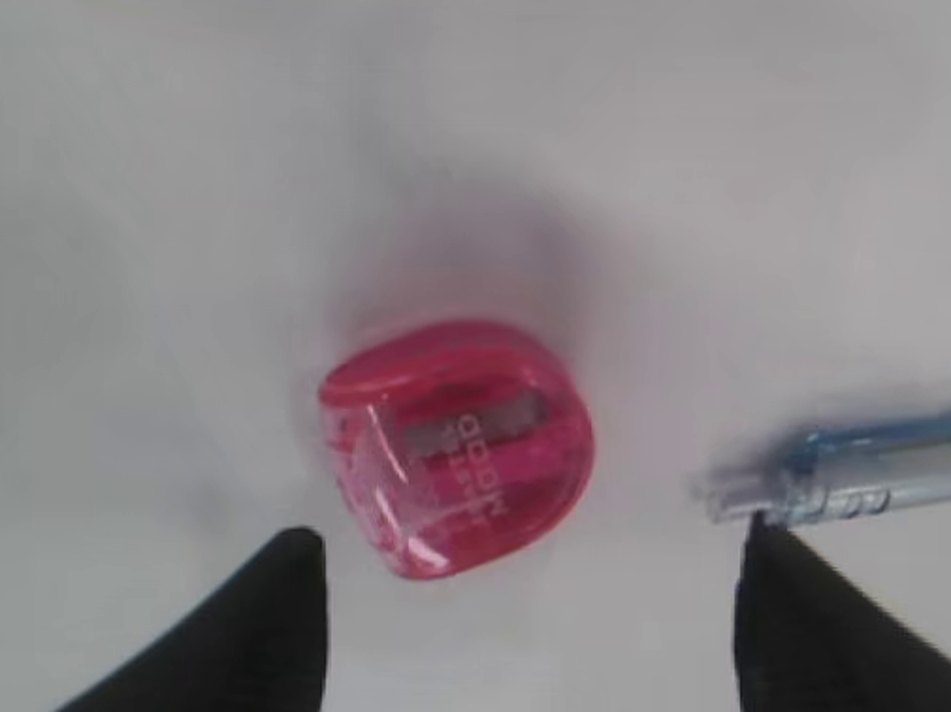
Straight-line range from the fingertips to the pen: 3.1 inches.
